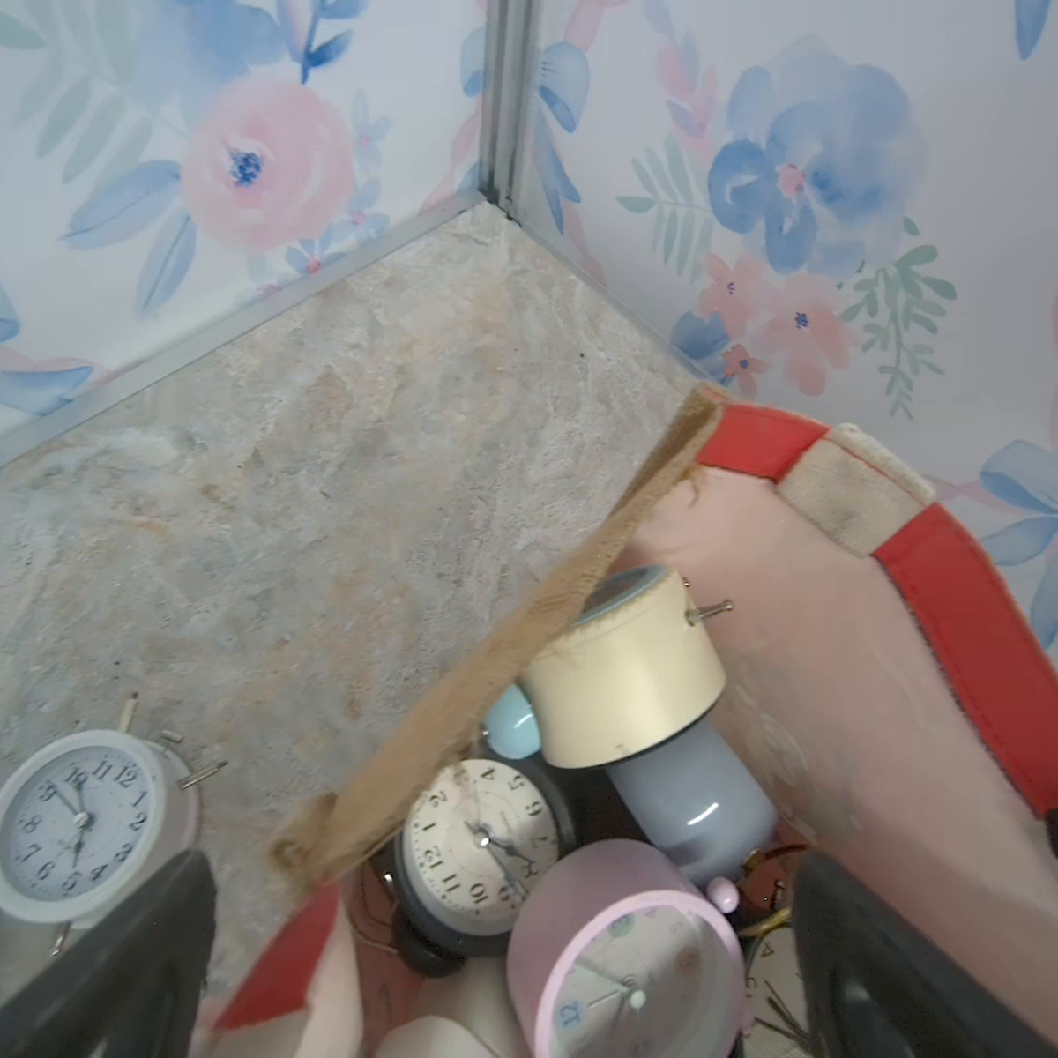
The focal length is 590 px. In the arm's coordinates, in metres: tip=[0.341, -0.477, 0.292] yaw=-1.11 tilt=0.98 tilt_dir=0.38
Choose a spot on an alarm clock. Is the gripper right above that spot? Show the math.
Alarm clock: pixel (624, 967)
Where the gripper would land: (466, 882)
Offset right in the image ≈ 0.059 m
Offset up in the image ≈ -0.026 m
Image right, in the arm's axes = (cos(yaw), sin(yaw)) = (cos(-1.11), sin(-1.11)) = (0.445, -0.896)
Image up, in the arm's axes = (-sin(yaw), cos(yaw)) = (0.896, 0.445)
Move = offset right * image right + offset up * image up = 0.059 * (0.445, -0.896) + (-0.026) * (0.896, 0.445) = (0.003, -0.064) m
New position = tip + move = (0.341, -0.477) + (0.003, -0.064) = (0.344, -0.541) m
Distance to move = sqrt(0.003^2 + (-0.064)^2) = 0.064 m
Lined up (within 0.02 m)? 0.064 >= 0.02, so no
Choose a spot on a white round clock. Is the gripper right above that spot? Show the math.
White round clock: pixel (95, 813)
Where the gripper would land: (466, 882)
Offset right in the image ≈ -0.186 m
Offset up in the image ≈ 0.029 m
Image right, in the arm's axes = (cos(yaw), sin(yaw)) = (cos(-1.11), sin(-1.11)) = (0.445, -0.896)
Image up, in the arm's axes = (-sin(yaw), cos(yaw)) = (0.896, 0.445)
Move = offset right * image right + offset up * image up = -0.186 * (0.445, -0.896) + 0.029 * (0.896, 0.445) = (-0.057, 0.180) m
New position = tip + move = (0.341, -0.477) + (-0.057, 0.180) = (0.284, -0.297) m
Distance to move = sqrt((-0.057)^2 + 0.180^2) = 0.189 m
Lined up (within 0.02 m)? 0.189 >= 0.02, so no
